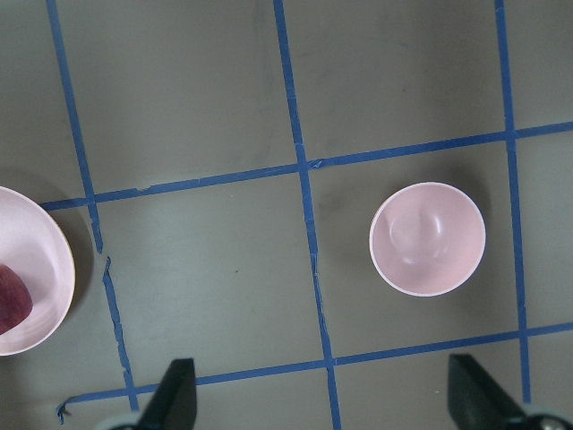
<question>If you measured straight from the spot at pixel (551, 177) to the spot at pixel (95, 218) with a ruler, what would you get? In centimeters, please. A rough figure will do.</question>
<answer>52cm</answer>
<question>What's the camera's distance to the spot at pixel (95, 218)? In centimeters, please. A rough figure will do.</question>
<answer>47cm</answer>
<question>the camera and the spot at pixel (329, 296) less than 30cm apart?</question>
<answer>no</answer>
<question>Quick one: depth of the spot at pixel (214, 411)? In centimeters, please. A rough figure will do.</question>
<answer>51cm</answer>
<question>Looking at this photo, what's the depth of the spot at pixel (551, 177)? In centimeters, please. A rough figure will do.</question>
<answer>47cm</answer>
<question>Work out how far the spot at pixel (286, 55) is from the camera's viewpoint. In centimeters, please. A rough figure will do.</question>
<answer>45cm</answer>
